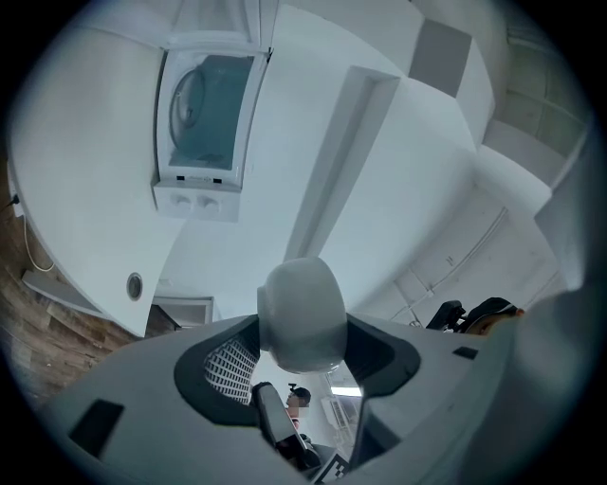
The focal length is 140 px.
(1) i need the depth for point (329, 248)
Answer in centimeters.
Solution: roughly 86.9 cm
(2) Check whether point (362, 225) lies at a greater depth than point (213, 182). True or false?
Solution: true
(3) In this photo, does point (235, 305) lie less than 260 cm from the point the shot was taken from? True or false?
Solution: true
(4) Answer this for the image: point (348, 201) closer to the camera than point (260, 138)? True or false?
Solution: false
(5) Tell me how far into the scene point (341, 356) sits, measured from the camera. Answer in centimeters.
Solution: roughly 8.6 cm
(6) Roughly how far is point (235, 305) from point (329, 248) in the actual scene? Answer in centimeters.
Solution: roughly 118.6 cm
